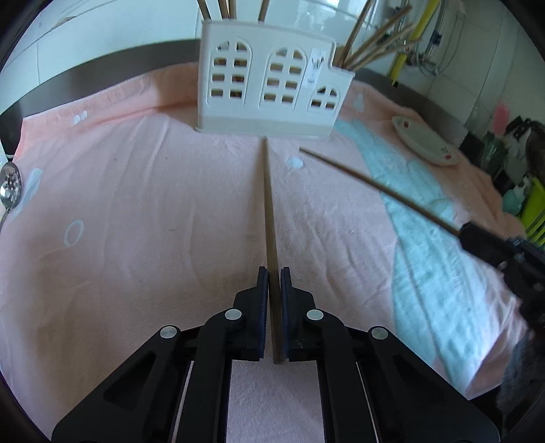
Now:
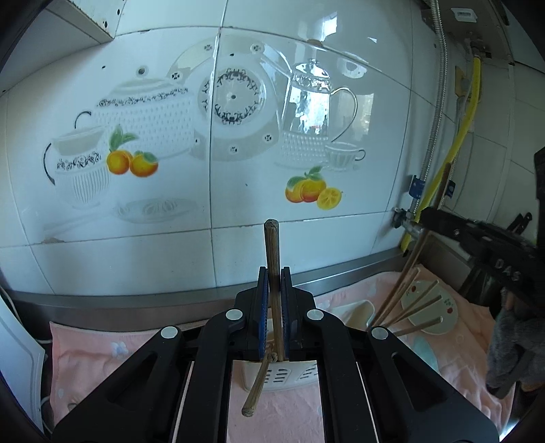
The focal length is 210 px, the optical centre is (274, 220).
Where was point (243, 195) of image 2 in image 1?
out of view
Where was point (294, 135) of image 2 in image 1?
out of view
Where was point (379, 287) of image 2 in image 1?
[368, 104]
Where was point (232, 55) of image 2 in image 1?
out of view
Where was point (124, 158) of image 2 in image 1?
out of view
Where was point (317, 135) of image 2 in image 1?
out of view
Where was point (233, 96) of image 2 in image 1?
out of view
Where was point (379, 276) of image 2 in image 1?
[366, 87]
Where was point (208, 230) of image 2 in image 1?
out of view
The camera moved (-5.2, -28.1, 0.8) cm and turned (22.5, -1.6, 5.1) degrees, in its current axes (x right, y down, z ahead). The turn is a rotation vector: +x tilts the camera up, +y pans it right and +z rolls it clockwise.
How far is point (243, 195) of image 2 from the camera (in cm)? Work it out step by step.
Match in image 1: out of view, so can't triangulate
Depth by eye ~ 26.0 cm
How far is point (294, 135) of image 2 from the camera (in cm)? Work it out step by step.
Match in image 1: out of view, so can't triangulate
Depth by eye ~ 24.6 cm
